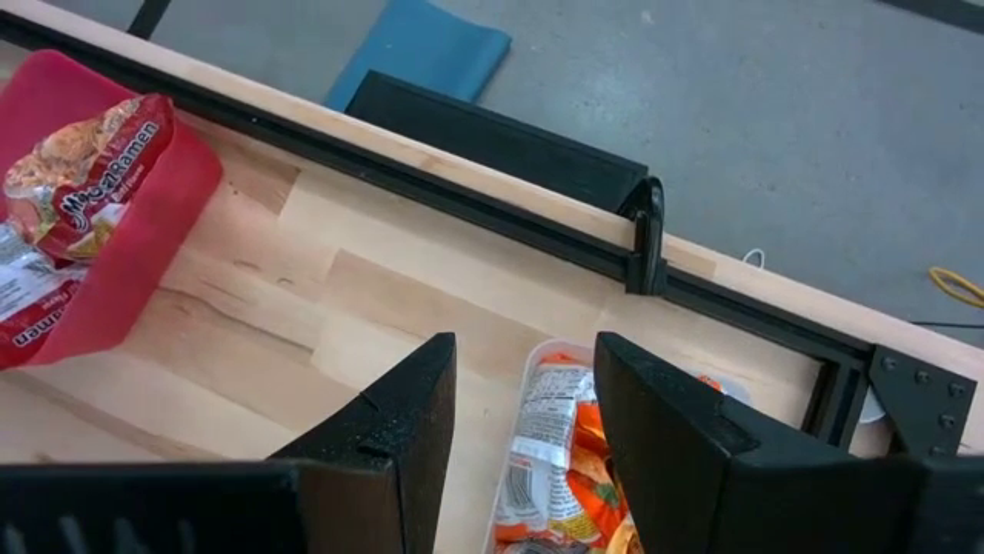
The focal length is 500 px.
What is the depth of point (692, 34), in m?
1.281
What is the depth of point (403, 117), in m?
0.764
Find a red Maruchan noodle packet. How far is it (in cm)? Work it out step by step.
Pixel: (73, 183)
Edges: (33, 244), (124, 102)
Span in the image = √((124 - 33)² + (244 - 102)²) = 169 px
True span ≈ 9.9 cm
Depth = focal length × true span / span in the image = 500 × 9.9 / 169 = 29.3 cm
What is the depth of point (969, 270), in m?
1.135
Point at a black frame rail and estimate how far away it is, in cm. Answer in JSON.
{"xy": [924, 393], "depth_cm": 30.4}
